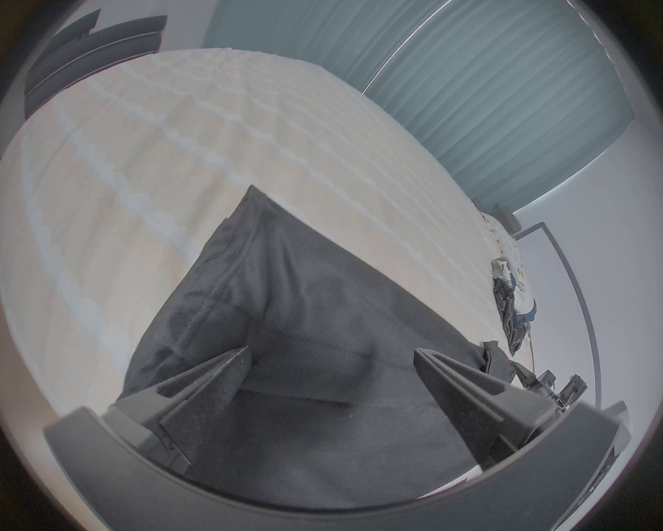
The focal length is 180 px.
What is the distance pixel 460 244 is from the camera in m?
0.40

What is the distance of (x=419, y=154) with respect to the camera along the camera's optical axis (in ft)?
2.13

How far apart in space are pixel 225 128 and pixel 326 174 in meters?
0.13

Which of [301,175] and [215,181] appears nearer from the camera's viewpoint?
[215,181]

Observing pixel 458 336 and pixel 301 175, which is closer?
pixel 301 175

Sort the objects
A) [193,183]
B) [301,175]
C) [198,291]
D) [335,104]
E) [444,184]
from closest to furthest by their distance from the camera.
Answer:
[198,291], [193,183], [301,175], [335,104], [444,184]

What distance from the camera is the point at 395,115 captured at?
3.456 ft

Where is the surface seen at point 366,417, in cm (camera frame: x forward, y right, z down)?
(11.1, 2.8, 11.7)

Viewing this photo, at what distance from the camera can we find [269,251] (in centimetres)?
12.5

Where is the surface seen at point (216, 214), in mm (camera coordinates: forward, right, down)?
(115, -84, -37)

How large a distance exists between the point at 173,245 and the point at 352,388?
158 mm

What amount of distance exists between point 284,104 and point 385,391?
0.42 m

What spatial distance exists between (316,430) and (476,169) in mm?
1856

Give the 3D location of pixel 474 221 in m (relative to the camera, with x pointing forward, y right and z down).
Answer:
(0.730, 0.717, -0.219)

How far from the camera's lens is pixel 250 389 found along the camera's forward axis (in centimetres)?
8.8

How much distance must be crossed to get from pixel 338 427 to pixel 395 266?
16.9 centimetres

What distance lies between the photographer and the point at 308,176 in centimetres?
18.6

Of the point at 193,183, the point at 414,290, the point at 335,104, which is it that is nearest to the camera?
the point at 193,183

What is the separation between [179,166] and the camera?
109 mm

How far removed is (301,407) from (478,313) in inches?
15.72

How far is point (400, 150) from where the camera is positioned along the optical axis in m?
0.48

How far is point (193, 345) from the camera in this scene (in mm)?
77
